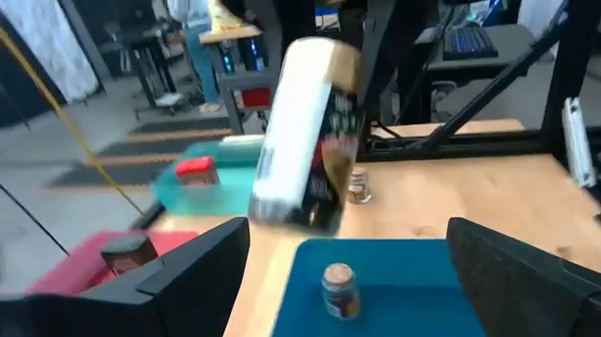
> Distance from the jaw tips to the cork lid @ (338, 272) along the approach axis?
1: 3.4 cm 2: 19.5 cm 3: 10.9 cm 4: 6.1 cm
2: 19.5 cm
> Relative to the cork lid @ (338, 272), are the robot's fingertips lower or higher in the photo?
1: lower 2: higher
2: higher
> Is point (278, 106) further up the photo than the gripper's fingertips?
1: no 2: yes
2: yes
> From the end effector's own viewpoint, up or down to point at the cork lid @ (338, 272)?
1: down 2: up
1: down
